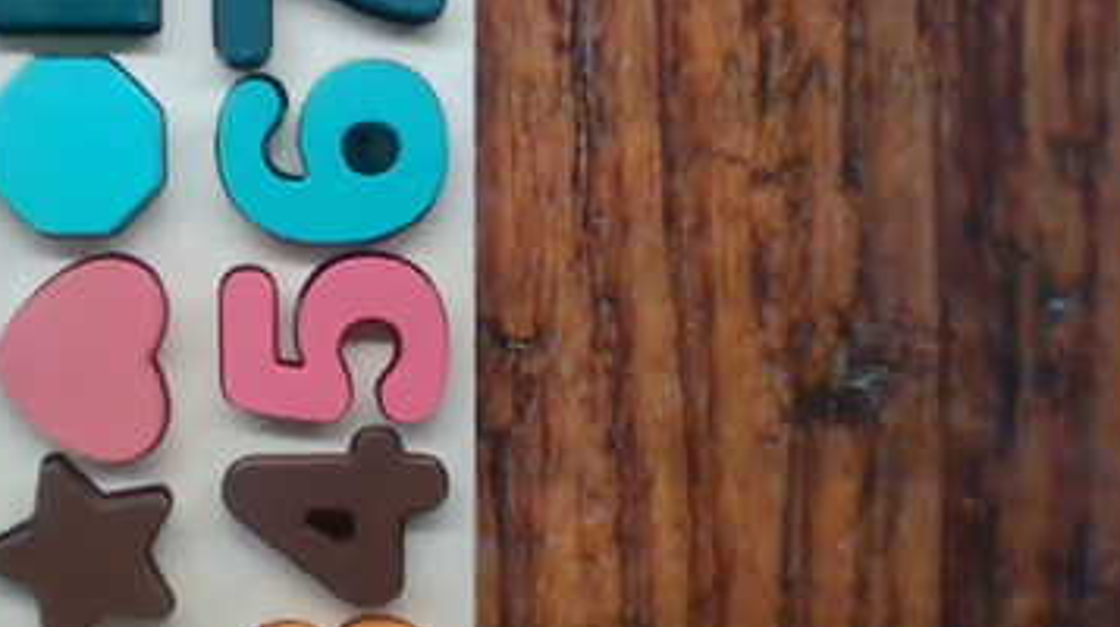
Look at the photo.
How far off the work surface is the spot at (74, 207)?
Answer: About 1.7 cm
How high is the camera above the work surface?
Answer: About 30.4 cm
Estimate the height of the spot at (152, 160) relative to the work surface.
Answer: About 1.7 cm
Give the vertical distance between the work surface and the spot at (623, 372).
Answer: About 0.0 cm
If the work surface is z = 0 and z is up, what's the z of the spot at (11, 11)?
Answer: About 1.6 cm
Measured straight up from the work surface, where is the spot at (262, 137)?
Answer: About 1.7 cm
